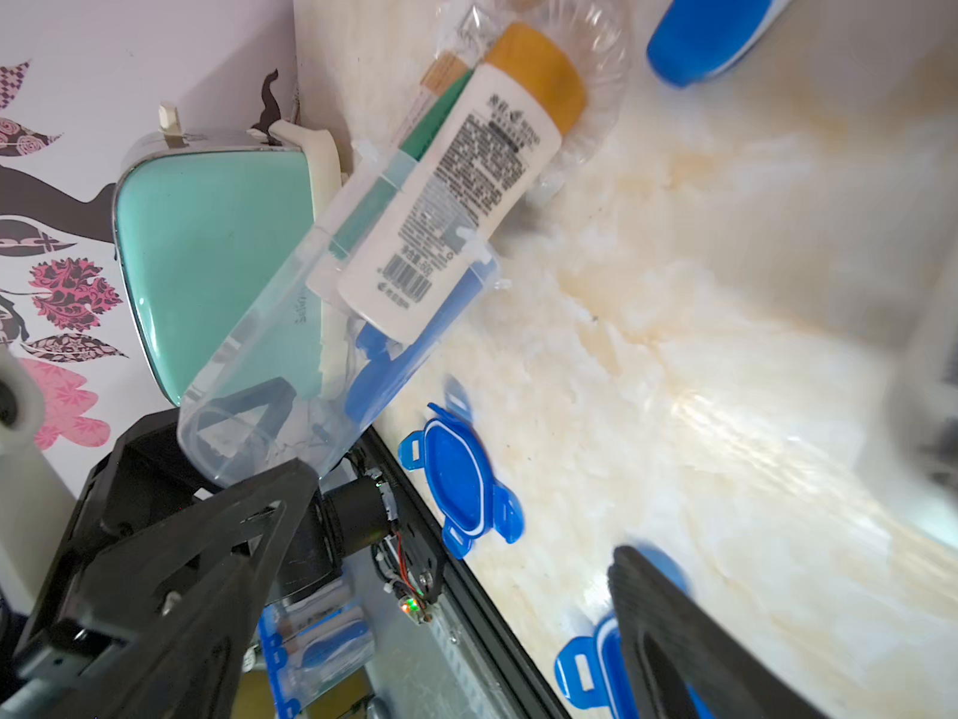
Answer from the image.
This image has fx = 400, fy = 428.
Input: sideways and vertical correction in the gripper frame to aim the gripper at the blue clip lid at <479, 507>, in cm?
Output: Right by 3.3 cm, down by 13.6 cm.
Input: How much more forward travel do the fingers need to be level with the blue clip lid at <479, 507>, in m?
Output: Approximately 0.147 m.
